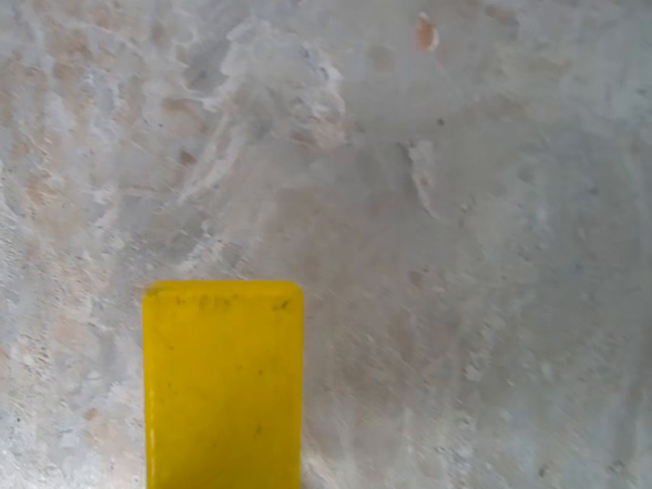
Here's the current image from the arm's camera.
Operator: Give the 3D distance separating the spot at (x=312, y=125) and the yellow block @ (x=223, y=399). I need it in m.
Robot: Approximately 0.104 metres.
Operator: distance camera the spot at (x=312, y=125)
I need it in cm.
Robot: Approximately 15.6 centimetres.
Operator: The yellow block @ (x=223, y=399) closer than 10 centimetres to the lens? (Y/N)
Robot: Y.
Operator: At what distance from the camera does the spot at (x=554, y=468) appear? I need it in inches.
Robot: Approximately 6.6 inches.
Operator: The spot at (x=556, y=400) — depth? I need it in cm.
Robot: Approximately 16.8 centimetres.
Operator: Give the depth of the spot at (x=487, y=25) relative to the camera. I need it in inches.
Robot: Approximately 6.6 inches.
